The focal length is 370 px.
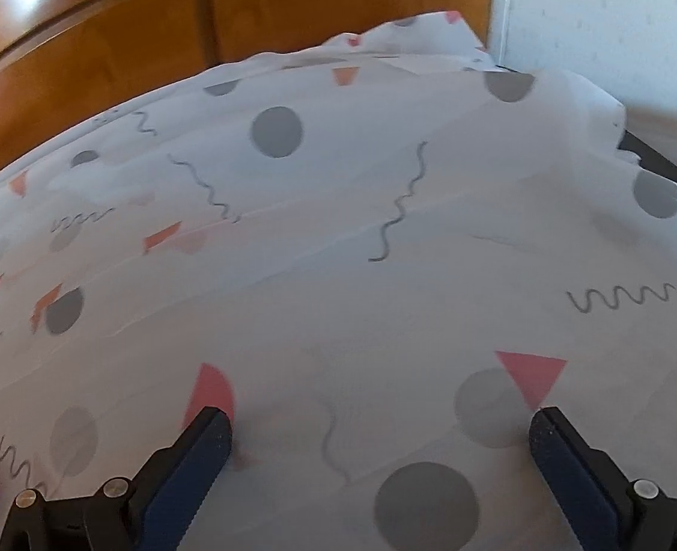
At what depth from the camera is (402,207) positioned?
0.591ft

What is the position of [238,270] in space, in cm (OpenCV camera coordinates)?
(-4.6, -0.2, 16.4)

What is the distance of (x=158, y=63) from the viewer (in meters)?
0.330

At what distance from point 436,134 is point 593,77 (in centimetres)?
32.6

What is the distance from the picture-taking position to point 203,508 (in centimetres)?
9.4

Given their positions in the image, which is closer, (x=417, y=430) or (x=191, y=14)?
(x=417, y=430)

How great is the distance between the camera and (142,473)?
7.1 cm

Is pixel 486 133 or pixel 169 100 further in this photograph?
pixel 169 100

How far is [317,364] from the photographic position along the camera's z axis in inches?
5.03

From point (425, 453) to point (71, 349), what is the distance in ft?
0.539

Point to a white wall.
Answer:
(658,1)

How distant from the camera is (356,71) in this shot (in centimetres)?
28.8

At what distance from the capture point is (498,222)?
168mm

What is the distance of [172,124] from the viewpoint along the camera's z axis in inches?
10.16

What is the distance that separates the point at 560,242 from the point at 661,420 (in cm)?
9.8

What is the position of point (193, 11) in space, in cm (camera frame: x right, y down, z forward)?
(-16.6, -28.8, 30.6)

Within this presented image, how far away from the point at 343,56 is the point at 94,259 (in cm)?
29.1

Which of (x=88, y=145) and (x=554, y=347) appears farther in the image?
(x=88, y=145)
